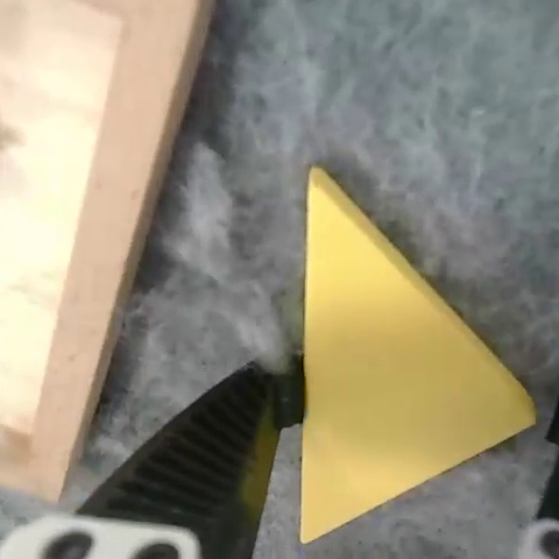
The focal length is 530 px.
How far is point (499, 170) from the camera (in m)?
0.094
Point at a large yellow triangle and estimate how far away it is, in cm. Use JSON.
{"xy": [409, 395], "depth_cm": 11.4}
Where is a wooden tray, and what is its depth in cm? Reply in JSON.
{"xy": [72, 86], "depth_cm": 8.9}
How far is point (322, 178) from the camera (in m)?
0.094
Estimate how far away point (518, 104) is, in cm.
8.9
